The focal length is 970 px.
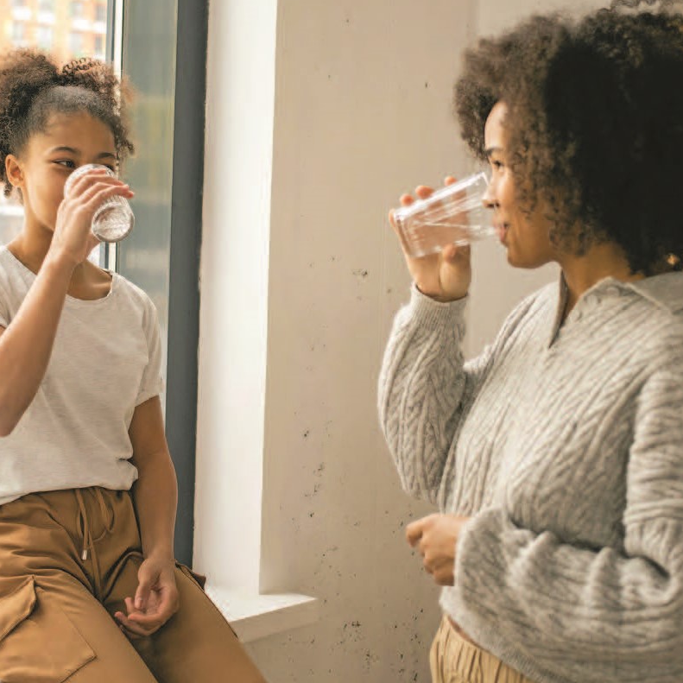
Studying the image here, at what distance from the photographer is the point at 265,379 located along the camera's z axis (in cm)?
181

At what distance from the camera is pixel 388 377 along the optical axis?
1.26m

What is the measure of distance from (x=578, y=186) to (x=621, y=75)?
127 millimetres

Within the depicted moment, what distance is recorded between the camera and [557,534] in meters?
1.04

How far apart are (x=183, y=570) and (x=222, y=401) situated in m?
0.47

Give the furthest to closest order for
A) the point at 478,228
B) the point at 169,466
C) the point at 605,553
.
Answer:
the point at 169,466 → the point at 478,228 → the point at 605,553

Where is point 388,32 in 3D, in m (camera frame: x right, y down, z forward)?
(0.10, -0.64, 1.99)

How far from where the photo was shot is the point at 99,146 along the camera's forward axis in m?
1.40

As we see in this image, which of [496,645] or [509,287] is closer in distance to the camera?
[496,645]

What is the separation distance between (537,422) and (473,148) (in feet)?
1.45

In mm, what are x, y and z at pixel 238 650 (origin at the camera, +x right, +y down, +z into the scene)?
(-145, 436, 1371)

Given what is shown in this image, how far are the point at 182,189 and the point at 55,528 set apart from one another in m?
0.81

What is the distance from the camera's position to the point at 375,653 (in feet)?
6.73

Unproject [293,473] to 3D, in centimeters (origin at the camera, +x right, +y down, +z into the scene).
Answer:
(-9, 25, 187)

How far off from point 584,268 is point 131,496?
2.51ft

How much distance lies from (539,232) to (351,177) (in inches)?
34.5

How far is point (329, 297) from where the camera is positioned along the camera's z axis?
1.93 meters

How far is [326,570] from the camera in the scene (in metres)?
1.95

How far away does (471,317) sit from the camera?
226 cm

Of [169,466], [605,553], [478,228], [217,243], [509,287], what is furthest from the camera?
[509,287]

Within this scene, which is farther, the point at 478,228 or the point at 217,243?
the point at 217,243

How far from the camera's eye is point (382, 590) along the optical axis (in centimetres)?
207
